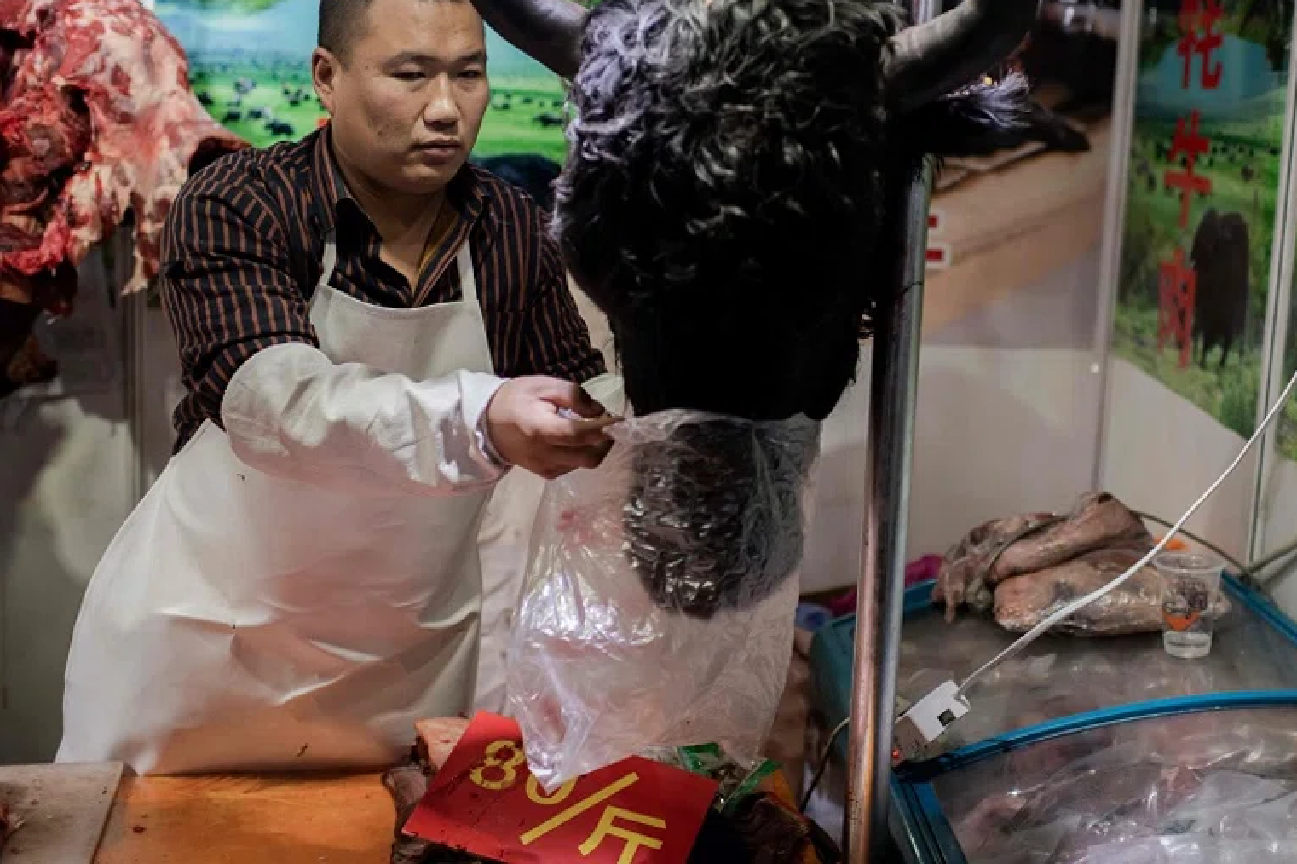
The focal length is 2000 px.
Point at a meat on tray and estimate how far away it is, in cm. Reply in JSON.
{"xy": [1057, 570], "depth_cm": 253.7}
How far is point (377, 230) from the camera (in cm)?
225.8
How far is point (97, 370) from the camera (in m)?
3.103
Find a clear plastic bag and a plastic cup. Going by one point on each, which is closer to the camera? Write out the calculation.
Clear plastic bag: pixel (663, 592), depth ≈ 177.8 cm
Plastic cup: pixel (1188, 602), depth ≈ 242.1 cm
Comparison: 177.8 < 242.1
Answer: clear plastic bag
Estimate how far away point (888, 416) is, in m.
1.837
